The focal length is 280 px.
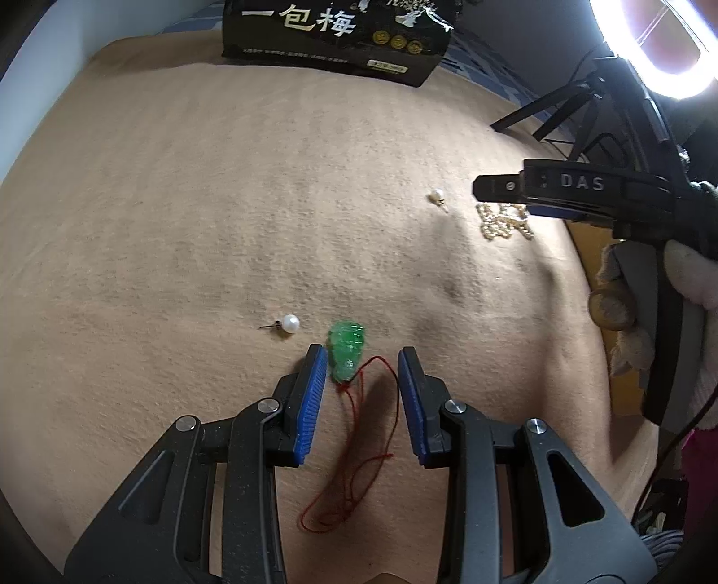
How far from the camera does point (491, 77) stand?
18.14 inches

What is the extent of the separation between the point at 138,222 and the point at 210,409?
0.11 metres

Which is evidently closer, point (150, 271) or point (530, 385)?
point (150, 271)

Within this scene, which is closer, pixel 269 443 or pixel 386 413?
pixel 269 443

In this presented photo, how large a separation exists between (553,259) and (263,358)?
0.25m

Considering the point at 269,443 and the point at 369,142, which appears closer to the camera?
the point at 269,443

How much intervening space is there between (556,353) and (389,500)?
0.16 meters

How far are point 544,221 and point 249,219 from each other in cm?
26.7

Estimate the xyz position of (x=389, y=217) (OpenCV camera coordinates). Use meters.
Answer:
(0.019, -0.041, 0.168)

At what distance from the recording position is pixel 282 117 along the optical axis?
177 mm

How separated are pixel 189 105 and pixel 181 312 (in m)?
0.17

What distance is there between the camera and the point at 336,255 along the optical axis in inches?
5.78

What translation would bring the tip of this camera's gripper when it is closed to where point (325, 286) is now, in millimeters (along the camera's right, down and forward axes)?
(-17, -33, 8)

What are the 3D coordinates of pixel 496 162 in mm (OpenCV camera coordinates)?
(144, -127, 245)

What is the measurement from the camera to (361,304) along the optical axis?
0.14 metres

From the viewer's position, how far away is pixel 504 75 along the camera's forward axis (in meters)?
0.55

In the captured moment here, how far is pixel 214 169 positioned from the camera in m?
0.14

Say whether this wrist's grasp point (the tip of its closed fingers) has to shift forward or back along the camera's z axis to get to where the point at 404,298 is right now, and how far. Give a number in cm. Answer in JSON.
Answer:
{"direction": "forward", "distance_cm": 1.9}

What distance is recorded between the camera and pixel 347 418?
11.7 cm

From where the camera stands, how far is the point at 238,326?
11.8 centimetres

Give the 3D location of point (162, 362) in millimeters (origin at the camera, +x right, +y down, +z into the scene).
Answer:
(-91, 36, 99)

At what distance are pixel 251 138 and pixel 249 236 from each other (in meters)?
0.08

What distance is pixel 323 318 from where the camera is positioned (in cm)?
13.2

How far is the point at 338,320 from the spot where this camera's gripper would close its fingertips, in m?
0.02

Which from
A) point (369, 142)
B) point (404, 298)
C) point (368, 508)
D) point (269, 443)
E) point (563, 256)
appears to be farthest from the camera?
point (563, 256)

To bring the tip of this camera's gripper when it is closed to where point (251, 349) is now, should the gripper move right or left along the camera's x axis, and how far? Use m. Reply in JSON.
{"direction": "left", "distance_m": 0.049}

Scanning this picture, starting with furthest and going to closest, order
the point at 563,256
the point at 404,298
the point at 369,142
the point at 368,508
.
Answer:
1. the point at 563,256
2. the point at 369,142
3. the point at 404,298
4. the point at 368,508
